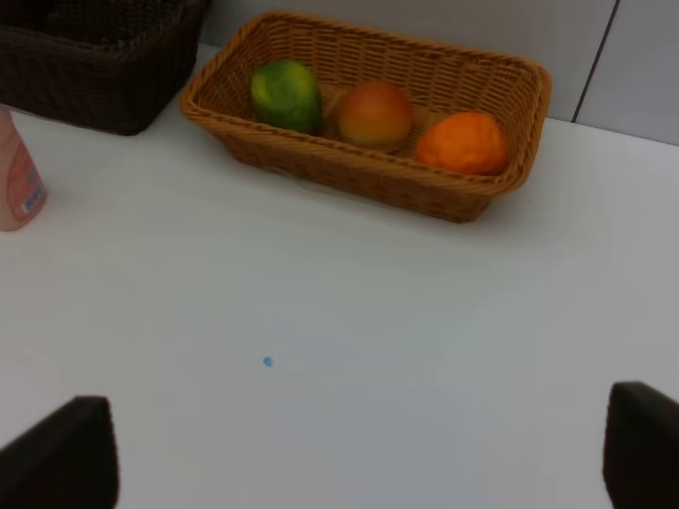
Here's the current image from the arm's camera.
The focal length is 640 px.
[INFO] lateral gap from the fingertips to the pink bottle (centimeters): left 23.1
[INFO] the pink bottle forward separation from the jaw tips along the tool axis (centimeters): 37.8
